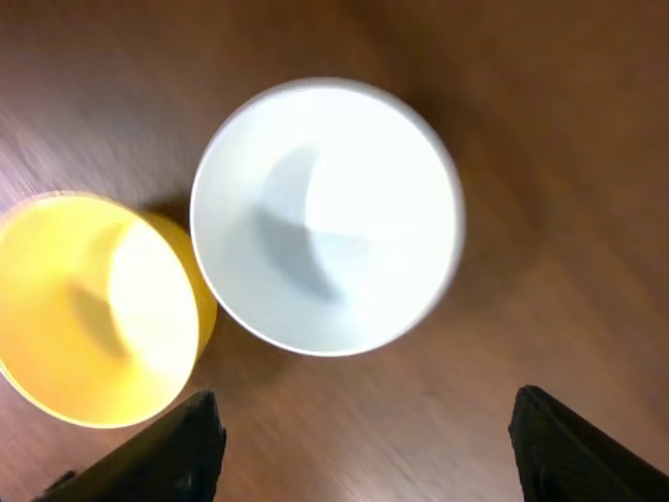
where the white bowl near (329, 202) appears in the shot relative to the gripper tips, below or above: above
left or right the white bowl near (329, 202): left
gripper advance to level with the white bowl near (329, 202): 15.7 cm
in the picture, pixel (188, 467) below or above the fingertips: below
